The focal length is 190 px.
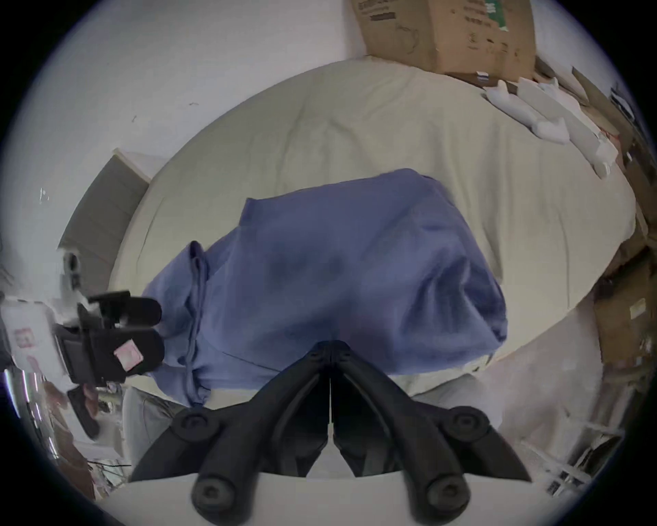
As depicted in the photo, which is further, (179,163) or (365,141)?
(179,163)

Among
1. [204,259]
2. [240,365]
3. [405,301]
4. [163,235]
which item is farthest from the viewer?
[163,235]

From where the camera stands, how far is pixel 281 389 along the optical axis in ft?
0.205

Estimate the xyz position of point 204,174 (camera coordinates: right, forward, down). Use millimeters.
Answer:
(-289, 366, -207)

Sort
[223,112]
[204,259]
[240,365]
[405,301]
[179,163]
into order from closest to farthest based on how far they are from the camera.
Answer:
1. [405,301]
2. [240,365]
3. [204,259]
4. [179,163]
5. [223,112]

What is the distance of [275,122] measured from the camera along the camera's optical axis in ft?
1.171

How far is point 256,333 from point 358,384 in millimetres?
116

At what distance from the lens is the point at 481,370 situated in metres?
0.103

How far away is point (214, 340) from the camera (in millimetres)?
167

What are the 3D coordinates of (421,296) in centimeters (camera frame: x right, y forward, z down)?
(6.2, 11.9, 2.2)

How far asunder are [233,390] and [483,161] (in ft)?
1.223

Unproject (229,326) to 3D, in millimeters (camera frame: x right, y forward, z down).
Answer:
(-95, 166, 61)

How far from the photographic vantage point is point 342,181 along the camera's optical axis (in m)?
0.205

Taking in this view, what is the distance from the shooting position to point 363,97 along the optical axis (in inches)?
11.76

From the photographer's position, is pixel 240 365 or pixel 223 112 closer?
pixel 240 365

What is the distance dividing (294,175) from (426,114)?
234 mm

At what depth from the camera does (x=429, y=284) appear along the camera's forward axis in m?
0.120

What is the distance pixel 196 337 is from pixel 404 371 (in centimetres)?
21.0

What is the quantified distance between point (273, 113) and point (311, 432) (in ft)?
1.926

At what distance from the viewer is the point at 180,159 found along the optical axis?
0.618 m

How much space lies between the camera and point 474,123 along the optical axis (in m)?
0.190

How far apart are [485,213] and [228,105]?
1172mm

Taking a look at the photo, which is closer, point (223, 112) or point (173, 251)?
point (173, 251)
